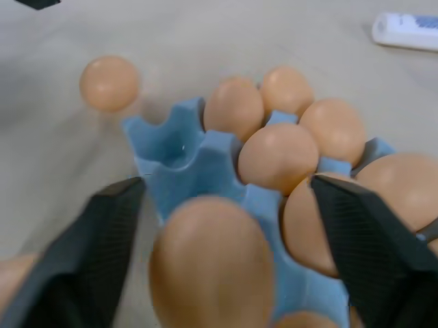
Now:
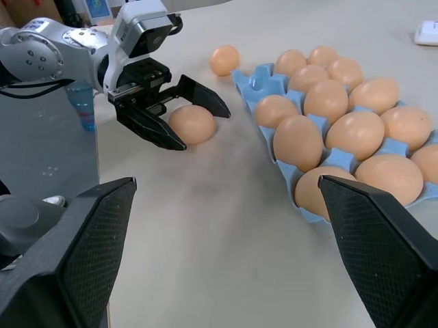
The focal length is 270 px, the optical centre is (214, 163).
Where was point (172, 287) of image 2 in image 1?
out of view
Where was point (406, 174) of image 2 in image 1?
out of view
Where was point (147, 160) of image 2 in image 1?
out of view
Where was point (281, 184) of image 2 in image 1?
out of view
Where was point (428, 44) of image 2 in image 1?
[393, 46]
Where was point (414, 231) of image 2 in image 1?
on the gripper
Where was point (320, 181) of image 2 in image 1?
on the gripper
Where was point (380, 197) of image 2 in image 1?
on the gripper
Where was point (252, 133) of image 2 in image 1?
hidden
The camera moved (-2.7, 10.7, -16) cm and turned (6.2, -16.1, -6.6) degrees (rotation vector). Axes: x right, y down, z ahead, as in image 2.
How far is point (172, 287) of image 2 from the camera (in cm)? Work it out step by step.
Match in image 1: out of view, so can't triangulate
Estimated depth ≈ 18.4 cm
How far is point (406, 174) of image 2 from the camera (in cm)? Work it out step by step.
Match in image 1: out of view, so can't triangulate
Estimated depth ≈ 18.5 cm
